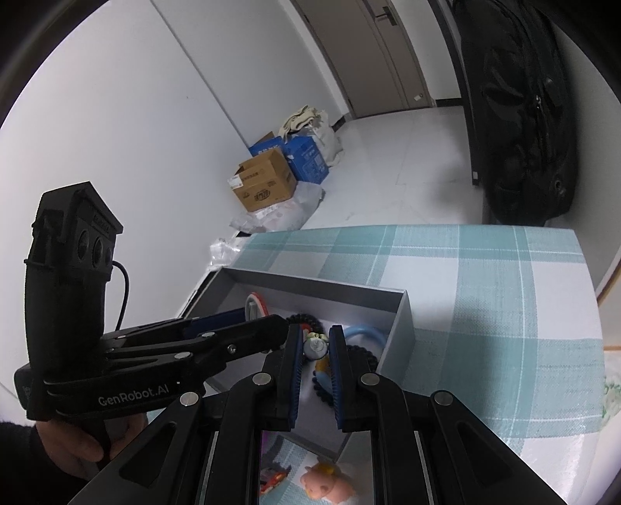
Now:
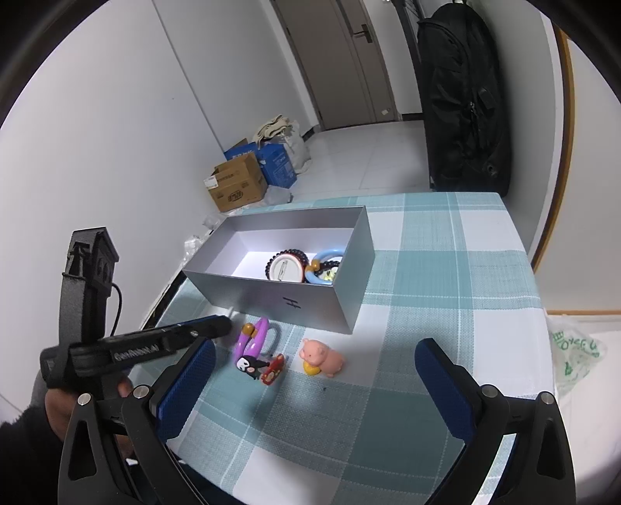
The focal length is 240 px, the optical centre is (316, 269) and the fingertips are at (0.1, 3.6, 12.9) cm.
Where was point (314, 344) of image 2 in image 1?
[317, 479]
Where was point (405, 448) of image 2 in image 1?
out of view
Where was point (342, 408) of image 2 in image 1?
out of view
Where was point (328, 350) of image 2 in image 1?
[335, 483]
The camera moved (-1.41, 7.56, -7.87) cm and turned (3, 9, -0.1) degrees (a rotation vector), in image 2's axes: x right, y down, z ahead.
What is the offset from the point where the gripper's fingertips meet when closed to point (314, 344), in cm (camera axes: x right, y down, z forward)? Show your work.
Match in image 1: (317, 479)
Lens distortion: too large to triangulate
Depth by eye ≈ 17.4 cm
Right of the camera ≈ -0.1 cm
Down from the camera ≈ 5.6 cm
From the fingertips = (right, down, depth) - fingertips = (-0.1, 5.6, 17.4) - (0.1, 3.6, 12.9) = (-0.2, 2.0, 4.5) cm
Is that point where the fingertips would close? no
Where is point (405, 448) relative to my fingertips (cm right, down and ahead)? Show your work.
Match in image 1: out of view, so can't triangulate
Depth by eye ≈ 11.6 cm
Right of the camera ≈ 5.8 cm
Down from the camera ≈ 11.6 cm
From the fingertips = (right, down, depth) - fingertips = (5.8, 11.6, 11.6) - (0.1, 3.6, 12.9) = (5.7, 8.0, -1.3) cm
Is that point where the fingertips would close? no
